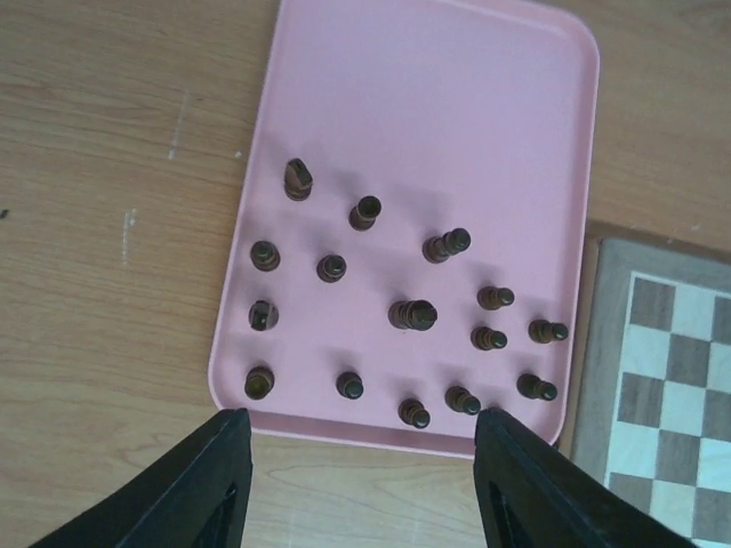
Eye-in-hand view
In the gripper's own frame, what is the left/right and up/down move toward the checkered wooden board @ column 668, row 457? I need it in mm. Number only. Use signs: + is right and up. +190, -147
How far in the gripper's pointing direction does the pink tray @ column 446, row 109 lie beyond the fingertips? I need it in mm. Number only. 249
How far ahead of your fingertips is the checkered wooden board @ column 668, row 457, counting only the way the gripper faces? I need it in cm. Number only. 13.2
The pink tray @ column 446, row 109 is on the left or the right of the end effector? right
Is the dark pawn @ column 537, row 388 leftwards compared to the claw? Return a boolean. false
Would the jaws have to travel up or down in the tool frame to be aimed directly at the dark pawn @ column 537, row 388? down
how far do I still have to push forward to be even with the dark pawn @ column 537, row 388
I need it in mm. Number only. 145
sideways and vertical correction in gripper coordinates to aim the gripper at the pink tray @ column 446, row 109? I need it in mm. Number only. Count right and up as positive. +55, +48
